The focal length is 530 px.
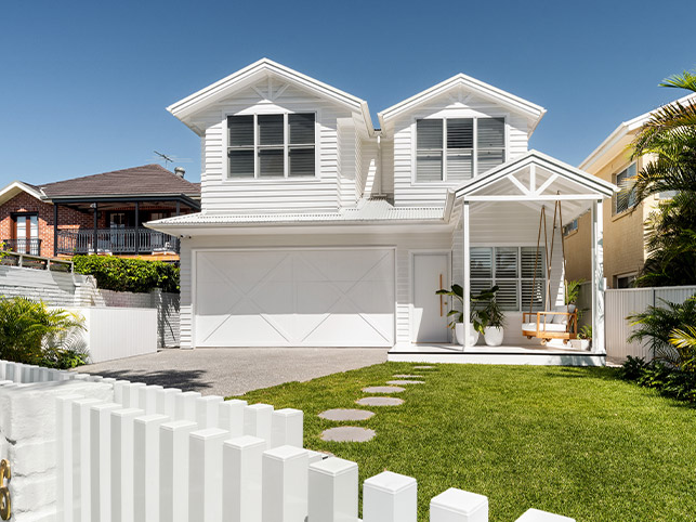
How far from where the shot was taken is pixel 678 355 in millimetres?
7548

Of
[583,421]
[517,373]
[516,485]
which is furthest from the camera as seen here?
[517,373]

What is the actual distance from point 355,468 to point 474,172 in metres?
12.7

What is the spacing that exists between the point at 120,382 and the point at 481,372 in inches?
276

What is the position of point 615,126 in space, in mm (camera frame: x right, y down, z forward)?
(6812, -3435, 13388)

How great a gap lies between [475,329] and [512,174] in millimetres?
3288

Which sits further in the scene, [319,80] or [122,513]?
[319,80]

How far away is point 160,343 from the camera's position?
1453 cm

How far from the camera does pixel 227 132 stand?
45.2ft

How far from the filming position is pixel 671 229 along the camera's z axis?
999cm

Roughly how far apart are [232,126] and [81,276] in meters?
5.41

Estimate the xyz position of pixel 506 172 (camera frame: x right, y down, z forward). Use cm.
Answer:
(292, -163, 973)

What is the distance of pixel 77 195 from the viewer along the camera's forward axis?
2128 centimetres

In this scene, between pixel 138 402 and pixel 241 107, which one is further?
pixel 241 107

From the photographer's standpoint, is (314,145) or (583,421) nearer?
(583,421)

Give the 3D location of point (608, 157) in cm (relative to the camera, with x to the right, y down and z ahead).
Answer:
(741, -294, 1493)

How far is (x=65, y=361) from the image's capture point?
9624 mm

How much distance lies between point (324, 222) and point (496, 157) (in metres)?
4.75

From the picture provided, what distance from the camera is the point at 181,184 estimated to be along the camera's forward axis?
73.9 ft

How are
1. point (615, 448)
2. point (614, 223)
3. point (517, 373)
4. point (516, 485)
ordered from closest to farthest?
point (516, 485) < point (615, 448) < point (517, 373) < point (614, 223)

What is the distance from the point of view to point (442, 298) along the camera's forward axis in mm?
12820

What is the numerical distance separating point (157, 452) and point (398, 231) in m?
11.4

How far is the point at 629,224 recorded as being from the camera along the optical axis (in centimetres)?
1333
